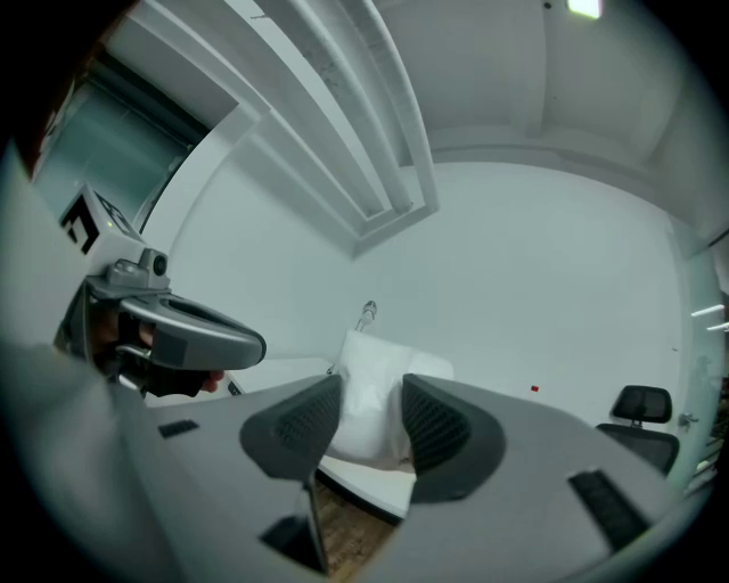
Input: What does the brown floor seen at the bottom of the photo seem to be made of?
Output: It seems to be made of wood.
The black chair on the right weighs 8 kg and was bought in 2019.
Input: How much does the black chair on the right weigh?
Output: 8 kg
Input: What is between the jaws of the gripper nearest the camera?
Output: A soft-looking white item
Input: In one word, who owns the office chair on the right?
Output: Unknown; the photo can't show who owns it.
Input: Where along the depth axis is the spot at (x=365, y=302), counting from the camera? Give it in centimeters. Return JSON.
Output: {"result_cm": 104.6}
